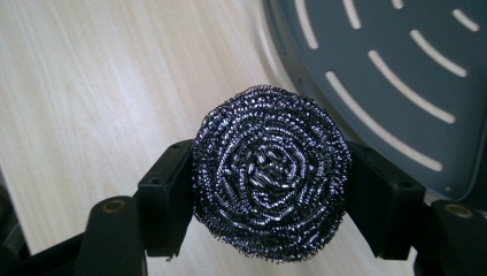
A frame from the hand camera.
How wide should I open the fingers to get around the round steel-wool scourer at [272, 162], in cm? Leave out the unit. 5.1
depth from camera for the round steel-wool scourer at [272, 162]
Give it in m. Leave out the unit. 0.080
